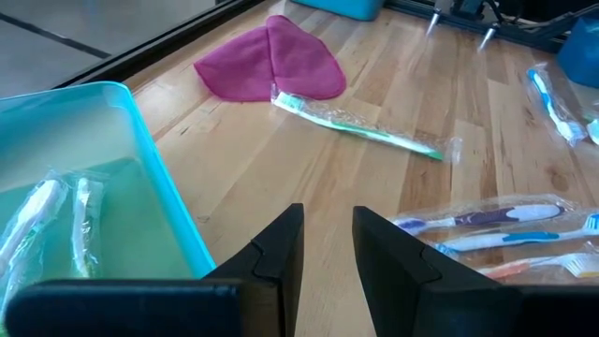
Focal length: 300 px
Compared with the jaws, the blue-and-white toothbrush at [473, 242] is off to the right.
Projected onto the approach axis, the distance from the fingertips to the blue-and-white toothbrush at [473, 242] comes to 10.8 centimetres.
